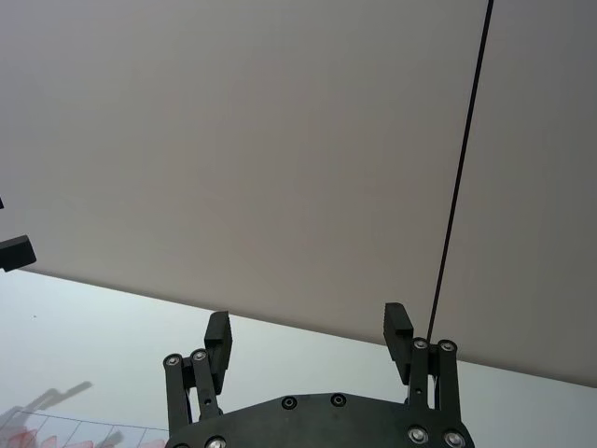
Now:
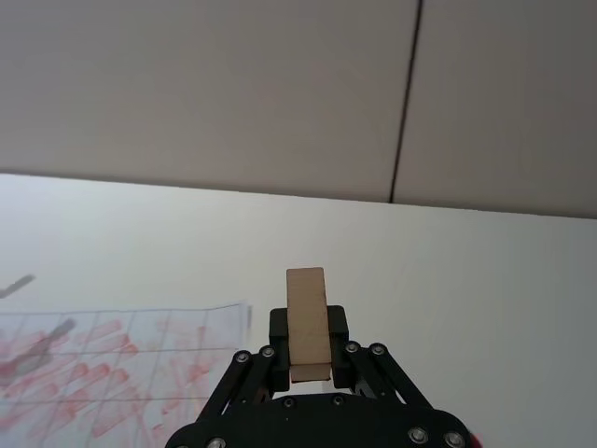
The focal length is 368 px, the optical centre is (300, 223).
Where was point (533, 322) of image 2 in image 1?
out of view
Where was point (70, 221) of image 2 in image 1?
[132, 334]
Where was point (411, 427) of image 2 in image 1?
on the gripper
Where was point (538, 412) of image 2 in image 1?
out of view
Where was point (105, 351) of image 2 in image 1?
out of view
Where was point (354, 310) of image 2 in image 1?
out of view
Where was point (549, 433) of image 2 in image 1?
out of view
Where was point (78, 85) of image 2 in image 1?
[166, 219]
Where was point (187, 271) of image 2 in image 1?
[233, 397]
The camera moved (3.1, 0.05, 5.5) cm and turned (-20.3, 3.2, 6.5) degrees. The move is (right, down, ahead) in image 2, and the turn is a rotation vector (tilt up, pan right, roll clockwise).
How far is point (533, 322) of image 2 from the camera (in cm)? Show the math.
Match in image 1: out of view, so can't triangulate
Estimated depth ≈ 31.3 cm
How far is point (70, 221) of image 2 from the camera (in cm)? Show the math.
Match in image 1: (132, 334)
Lens distortion: small
Corrected for the turn = (132, 334) rotated by (20.3, -3.2, -6.5) degrees = (122, 221)
Shift in x = 122 − 70 = 52 px
Pixels from centre = 122 − 300 = -178 px
Depth = (focal length × move right − pixels from centre × move ahead) ÷ shift = (368 × 3.1 − (-178) × 5.5) ÷ 52 = (1140.8 − (-979)) ÷ 52 = 2119.8 ÷ 52 = 40.8 cm
